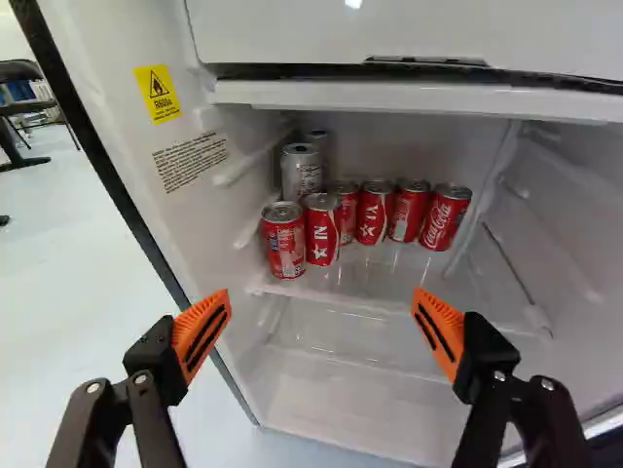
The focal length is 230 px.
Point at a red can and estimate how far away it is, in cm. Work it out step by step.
Position in the image: (451, 202)
Edge pixels: (434, 249), (455, 186)
Size in the image = sqrt((455 - 434)^2 + (249 - 186)^2) = 66 px
Actual size ≈ 10.4 cm
Depth = focal length * actual size / size in the image = 230 * 10.4 / 66 = 36.2 cm
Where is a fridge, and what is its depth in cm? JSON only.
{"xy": [494, 97], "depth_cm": 15.9}
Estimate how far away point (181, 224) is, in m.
0.198
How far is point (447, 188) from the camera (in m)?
0.357
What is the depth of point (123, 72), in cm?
13.4
